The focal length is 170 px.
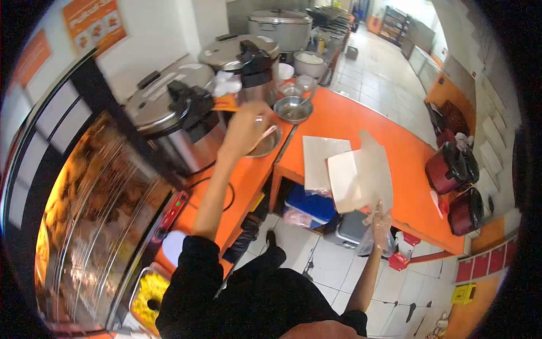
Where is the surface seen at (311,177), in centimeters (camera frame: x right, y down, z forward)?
(21.1, 3.8, 71.3)

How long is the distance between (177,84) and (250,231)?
1.155 m

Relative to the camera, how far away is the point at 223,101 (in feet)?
1.706

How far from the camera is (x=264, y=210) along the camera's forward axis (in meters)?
1.411

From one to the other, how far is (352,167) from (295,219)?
0.571 meters

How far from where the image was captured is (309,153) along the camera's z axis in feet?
2.453

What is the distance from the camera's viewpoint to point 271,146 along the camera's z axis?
2.602 ft

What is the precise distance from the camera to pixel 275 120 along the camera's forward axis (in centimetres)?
80.9

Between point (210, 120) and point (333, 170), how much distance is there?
41.0cm

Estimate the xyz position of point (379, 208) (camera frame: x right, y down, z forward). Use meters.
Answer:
(0.331, 0.111, 0.396)

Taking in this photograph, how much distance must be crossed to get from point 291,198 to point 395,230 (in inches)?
40.78

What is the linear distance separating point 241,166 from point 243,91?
0.354 m

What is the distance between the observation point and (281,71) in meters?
0.913

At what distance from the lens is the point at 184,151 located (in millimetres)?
619

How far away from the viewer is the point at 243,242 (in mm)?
1244

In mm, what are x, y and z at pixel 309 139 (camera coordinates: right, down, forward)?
(226, -137, 790)

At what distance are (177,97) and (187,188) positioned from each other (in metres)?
0.379

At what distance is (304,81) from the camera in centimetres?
93.8
